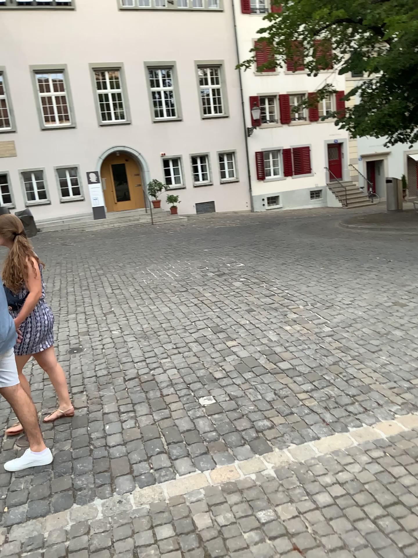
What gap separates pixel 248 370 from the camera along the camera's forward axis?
14.1ft

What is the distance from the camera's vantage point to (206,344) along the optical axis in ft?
16.3

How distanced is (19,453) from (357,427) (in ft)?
7.90

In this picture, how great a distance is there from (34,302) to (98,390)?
1.09 meters

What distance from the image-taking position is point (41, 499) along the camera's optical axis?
280 cm

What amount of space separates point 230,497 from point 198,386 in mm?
1475

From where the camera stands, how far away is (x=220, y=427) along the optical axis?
134 inches

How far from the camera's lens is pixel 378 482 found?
8.73 feet

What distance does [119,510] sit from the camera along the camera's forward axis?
2643mm

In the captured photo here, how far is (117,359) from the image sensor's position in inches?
189

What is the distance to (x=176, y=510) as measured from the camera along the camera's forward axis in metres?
2.60

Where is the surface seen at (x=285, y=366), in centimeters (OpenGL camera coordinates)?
(69, -82, -428)

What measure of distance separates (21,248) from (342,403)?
104 inches

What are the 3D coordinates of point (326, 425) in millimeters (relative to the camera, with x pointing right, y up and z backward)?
(829, -1048, -3301)

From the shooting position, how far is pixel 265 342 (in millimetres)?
4879

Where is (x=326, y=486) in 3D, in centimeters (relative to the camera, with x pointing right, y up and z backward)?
(67, -120, -267)

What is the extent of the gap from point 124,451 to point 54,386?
878mm
